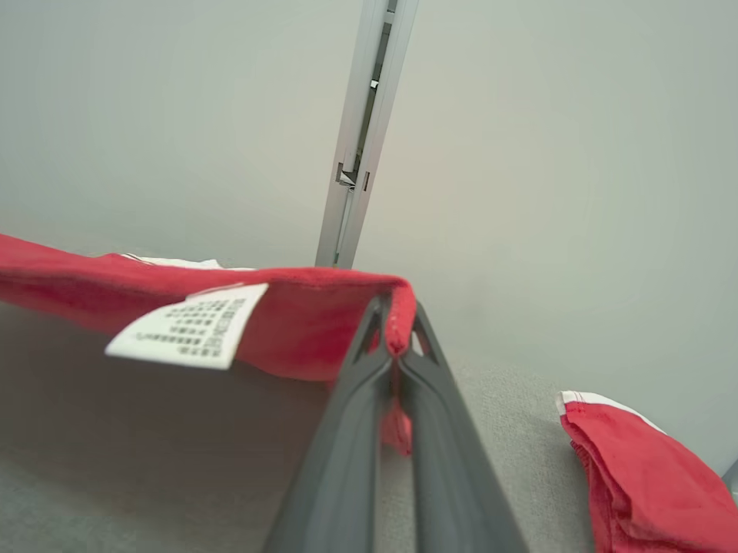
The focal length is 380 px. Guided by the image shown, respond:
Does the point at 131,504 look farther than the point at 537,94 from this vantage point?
No

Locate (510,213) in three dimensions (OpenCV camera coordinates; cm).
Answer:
(25.5, -11.4, 67.8)

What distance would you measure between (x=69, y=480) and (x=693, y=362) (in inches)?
37.38

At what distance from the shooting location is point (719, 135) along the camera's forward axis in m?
0.578

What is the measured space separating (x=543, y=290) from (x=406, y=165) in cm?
35.2

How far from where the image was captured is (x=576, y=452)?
0.327 metres

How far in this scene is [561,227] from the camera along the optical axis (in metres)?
0.670

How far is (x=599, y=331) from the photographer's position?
2.368ft

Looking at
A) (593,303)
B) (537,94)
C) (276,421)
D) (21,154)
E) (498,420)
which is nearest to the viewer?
(276,421)

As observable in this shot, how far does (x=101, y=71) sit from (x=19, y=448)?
0.764 meters

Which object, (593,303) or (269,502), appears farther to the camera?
(593,303)

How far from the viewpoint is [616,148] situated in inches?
24.13

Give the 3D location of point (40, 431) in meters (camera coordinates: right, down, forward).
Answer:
(-0.212, 0.100, 0.243)

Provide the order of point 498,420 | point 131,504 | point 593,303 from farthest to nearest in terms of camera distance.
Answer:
1. point 593,303
2. point 498,420
3. point 131,504

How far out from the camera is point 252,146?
0.720 metres

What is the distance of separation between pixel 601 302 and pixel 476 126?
40.6 cm

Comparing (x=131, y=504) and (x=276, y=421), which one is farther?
(x=276, y=421)

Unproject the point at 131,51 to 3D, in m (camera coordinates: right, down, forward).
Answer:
(-0.441, -0.420, 0.701)

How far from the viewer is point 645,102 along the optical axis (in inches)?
22.94

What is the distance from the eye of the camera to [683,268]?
2.153 feet

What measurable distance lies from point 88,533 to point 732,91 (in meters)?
0.914

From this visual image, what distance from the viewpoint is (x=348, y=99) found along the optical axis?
2.173ft

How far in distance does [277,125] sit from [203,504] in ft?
2.067
